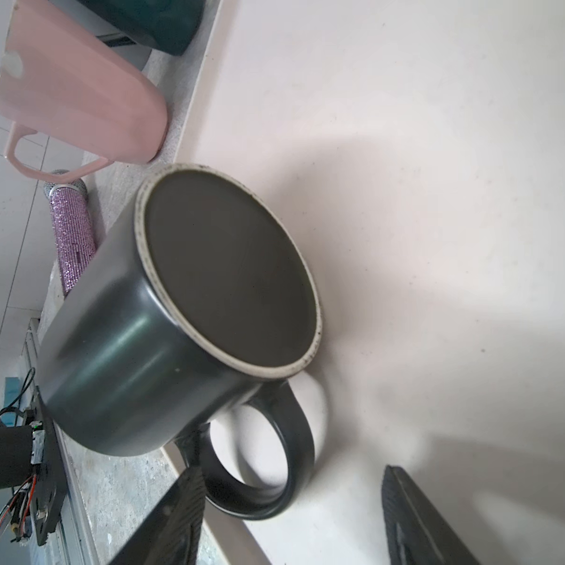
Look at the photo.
If a horizontal line sweeps down the photo from its top edge, which would it touch first, the handle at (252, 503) or the black mug? -> the black mug
Using top-left origin pixel coordinates, which of the glittery purple microphone or the handle has the minimum vertical coordinate? -> the glittery purple microphone
Which border of the frame, left or right, lies furthest from the black mug? -> right
If the glittery purple microphone were moved halfway toward the black mug, would it then be left of the black mug in the camera's view? -> yes
On which side of the glittery purple microphone, right or left as the camera sees it, should a brace go so it doesn't tip when the gripper pulls it sideways? -> right
Would the camera flash's light be stronger by the time it reached the handle than at the glittery purple microphone? -> yes
